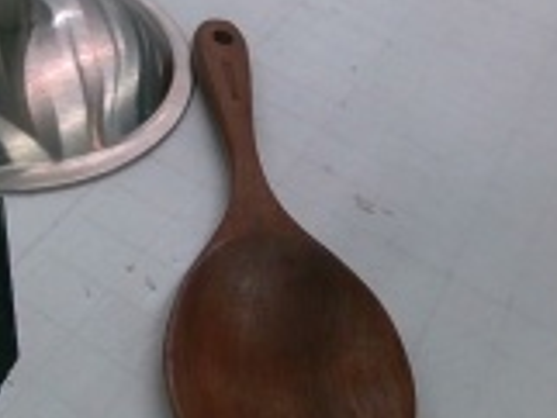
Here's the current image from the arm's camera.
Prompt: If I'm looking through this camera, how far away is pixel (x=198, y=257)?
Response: 0.242 m

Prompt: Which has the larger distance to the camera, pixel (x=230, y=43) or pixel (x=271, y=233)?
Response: pixel (x=230, y=43)

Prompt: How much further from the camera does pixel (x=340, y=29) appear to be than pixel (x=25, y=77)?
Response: 0.081 m

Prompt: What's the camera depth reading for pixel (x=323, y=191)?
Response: 0.294 m

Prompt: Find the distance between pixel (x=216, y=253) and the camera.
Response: 0.243 m

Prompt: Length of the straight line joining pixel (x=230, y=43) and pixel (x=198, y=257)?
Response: 0.120 m

